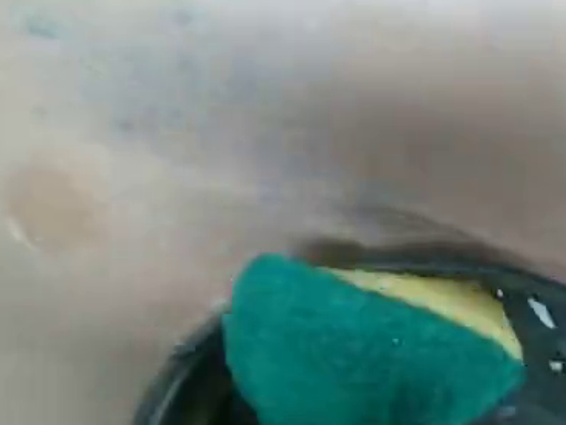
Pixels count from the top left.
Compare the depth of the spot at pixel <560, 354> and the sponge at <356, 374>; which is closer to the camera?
The sponge at <356, 374> is closest.
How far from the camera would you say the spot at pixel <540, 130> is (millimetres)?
That's 137 millimetres.
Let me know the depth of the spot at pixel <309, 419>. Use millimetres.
123 millimetres or so.
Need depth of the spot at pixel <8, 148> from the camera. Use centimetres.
I'd say 17.4 centimetres.
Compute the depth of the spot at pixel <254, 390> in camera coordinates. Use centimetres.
About 12.4 centimetres from the camera.
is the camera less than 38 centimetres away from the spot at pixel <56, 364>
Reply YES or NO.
YES
